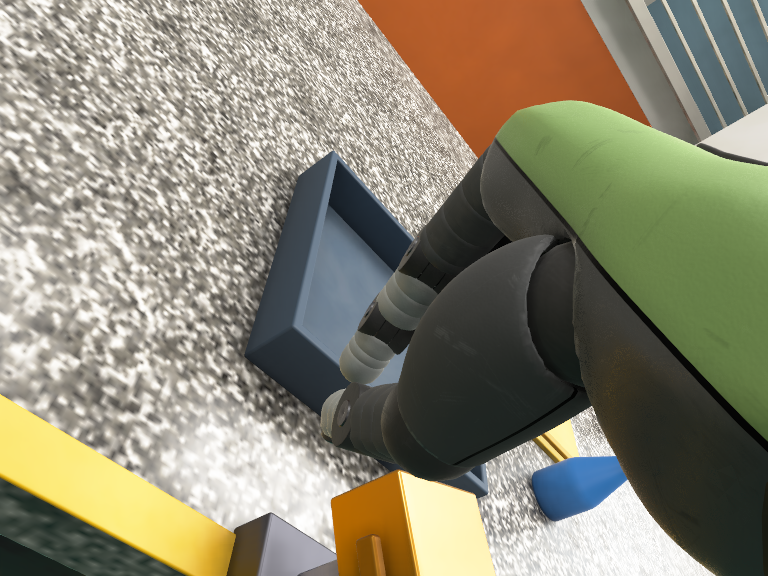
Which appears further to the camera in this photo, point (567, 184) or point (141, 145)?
point (141, 145)

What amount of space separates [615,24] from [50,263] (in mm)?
2974

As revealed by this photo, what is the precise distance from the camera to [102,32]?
44.1 cm

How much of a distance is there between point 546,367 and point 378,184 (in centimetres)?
66.7

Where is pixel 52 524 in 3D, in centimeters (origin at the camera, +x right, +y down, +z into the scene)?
(-14.6, 10.4, 27.1)

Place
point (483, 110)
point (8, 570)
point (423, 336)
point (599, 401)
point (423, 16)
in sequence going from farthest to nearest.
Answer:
1. point (483, 110)
2. point (423, 16)
3. point (8, 570)
4. point (423, 336)
5. point (599, 401)

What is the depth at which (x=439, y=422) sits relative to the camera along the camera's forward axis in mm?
107

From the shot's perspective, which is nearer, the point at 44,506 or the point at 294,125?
the point at 44,506

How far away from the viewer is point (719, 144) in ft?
8.35

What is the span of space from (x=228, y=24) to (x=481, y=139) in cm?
264.3

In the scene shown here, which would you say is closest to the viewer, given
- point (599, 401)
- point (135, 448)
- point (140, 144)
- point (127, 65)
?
point (599, 401)

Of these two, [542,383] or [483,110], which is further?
[483,110]

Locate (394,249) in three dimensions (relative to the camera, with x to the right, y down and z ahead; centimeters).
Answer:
(1.1, -3.9, 62.0)

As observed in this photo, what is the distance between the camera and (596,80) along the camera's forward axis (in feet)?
9.60

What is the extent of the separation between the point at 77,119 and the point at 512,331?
1.214 feet

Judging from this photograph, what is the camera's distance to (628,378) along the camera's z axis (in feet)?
0.23

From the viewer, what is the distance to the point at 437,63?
9.528ft

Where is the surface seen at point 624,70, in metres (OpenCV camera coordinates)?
(1.127, -1.019, 2.891)

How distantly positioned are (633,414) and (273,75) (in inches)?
25.26

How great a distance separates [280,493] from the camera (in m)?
0.36

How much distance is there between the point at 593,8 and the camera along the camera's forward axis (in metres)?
2.73

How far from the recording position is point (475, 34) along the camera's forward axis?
9.239ft

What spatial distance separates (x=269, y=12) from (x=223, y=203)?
1.231 ft
